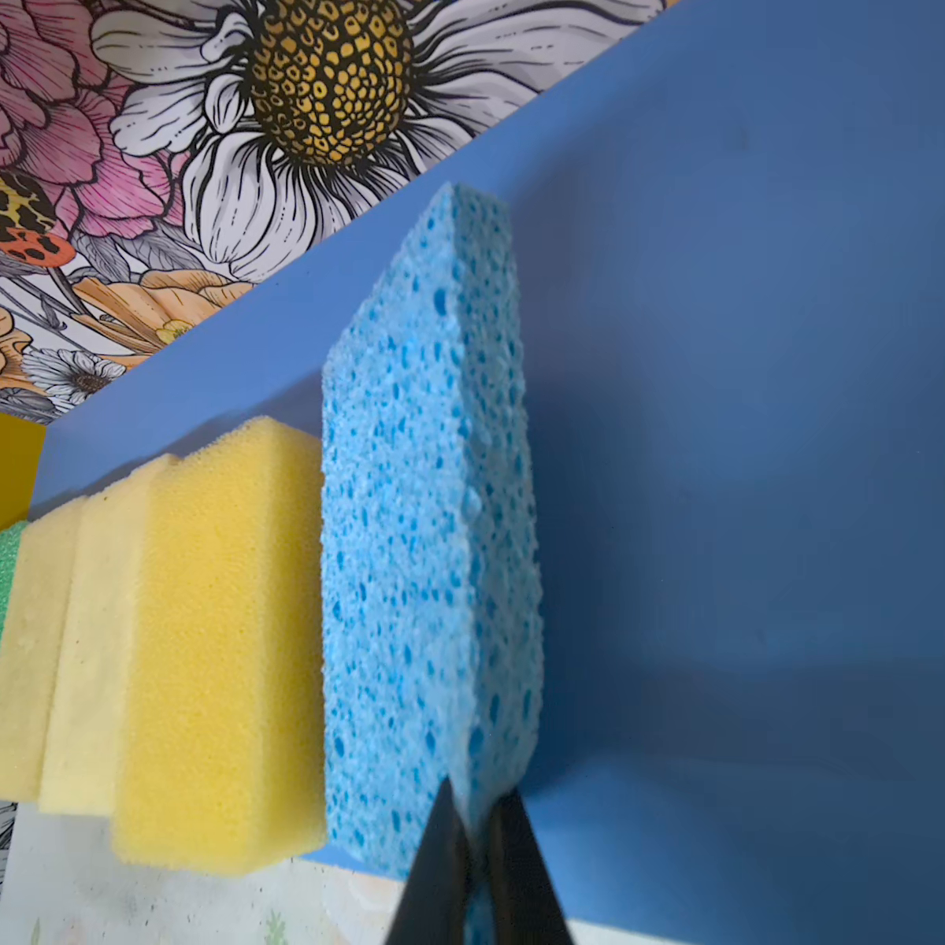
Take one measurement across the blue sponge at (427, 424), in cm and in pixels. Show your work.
True span ≈ 9.5 cm
Edges: (424, 215), (435, 792)
Span in pixels = √((435 - 424)² + (792 - 215)²) = 577 px
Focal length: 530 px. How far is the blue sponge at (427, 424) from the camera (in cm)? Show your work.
Depth = focal length × true span / span in pixels = 530 × 9.5 / 577 = 8.7 cm
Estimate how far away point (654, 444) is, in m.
0.116
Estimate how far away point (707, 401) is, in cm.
11.1
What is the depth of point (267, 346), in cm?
21.3
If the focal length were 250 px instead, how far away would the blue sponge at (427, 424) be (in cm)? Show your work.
Depth = focal length × true span / span in pixels = 250 × 9.5 / 577 = 4.1 cm
